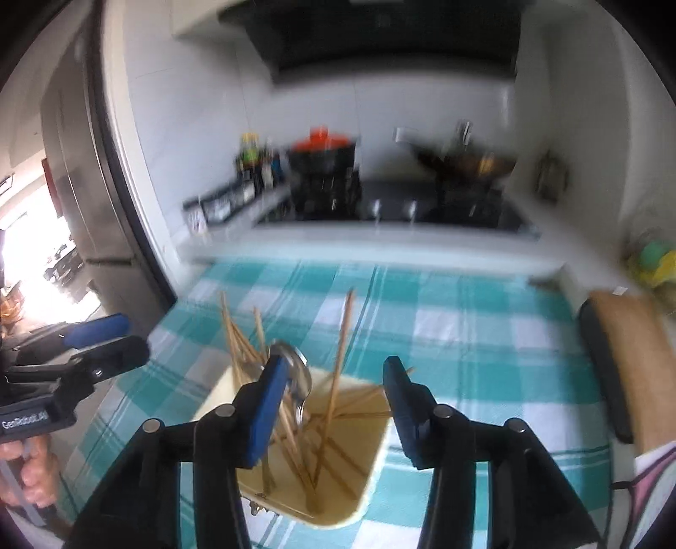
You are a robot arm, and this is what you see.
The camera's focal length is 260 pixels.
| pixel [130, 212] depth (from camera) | 563 mm |
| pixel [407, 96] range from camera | 727 mm |
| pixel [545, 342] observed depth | 326 mm |
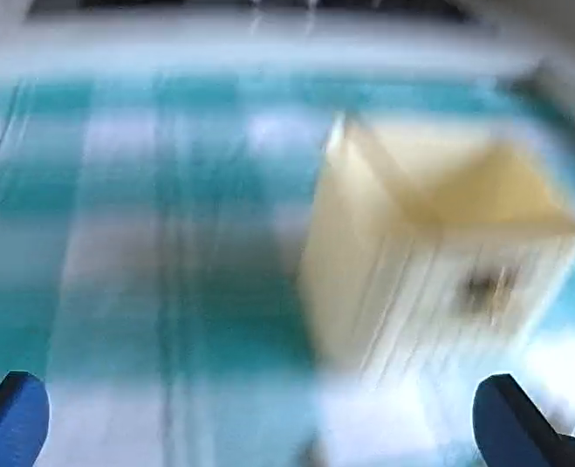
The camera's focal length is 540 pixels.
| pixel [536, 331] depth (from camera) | 417 mm |
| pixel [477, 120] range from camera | 689 mm |
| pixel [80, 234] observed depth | 432 mm |
